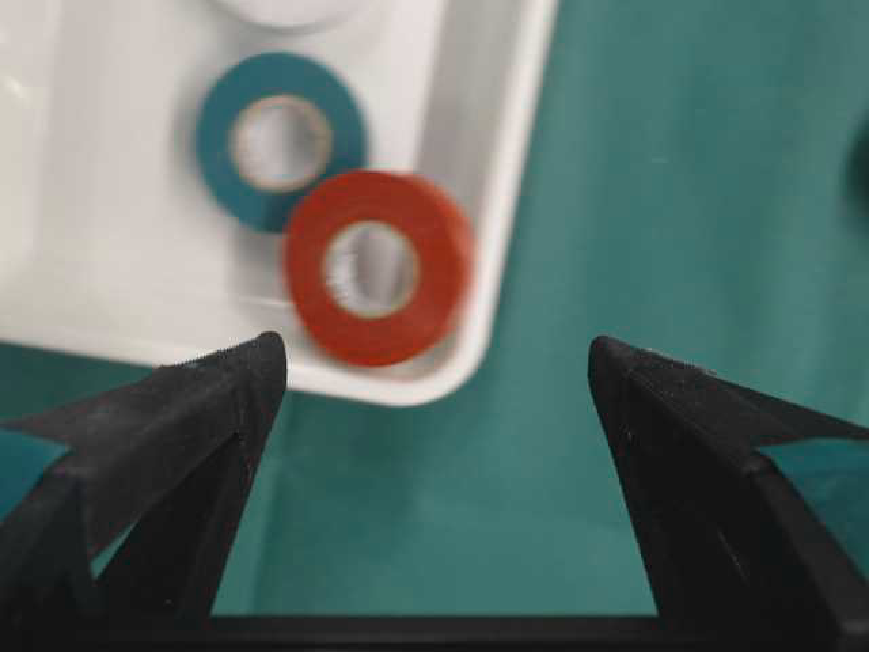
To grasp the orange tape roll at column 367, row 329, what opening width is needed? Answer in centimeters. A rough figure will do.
about 7 centimeters

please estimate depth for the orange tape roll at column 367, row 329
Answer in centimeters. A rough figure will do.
about 33 centimeters

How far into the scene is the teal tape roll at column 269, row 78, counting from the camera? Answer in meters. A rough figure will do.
about 0.34 meters

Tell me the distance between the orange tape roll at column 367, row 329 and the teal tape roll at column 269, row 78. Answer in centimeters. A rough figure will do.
about 11 centimeters

